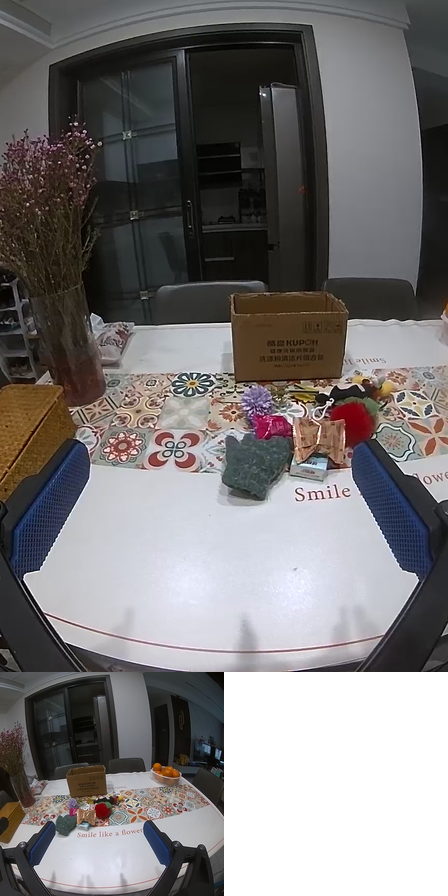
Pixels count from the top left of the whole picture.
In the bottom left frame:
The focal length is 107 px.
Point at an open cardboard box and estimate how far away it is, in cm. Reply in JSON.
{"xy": [86, 781], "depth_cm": 61.0}
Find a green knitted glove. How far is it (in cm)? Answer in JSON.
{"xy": [65, 824], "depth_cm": 42.5}
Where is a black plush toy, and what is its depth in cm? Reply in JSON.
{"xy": [106, 800], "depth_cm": 53.1}
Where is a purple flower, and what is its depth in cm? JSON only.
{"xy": [72, 803], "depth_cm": 54.1}
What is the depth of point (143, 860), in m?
0.284
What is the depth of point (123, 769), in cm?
98.1
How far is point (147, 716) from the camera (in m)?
1.268
